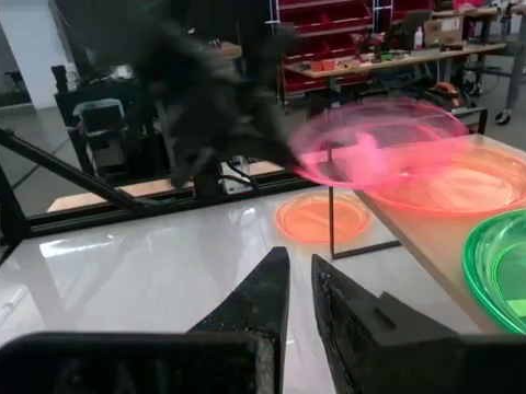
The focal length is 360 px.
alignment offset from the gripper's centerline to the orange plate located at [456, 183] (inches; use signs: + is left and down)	[-6.4, 1.6]
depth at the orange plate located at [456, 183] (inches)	12.3
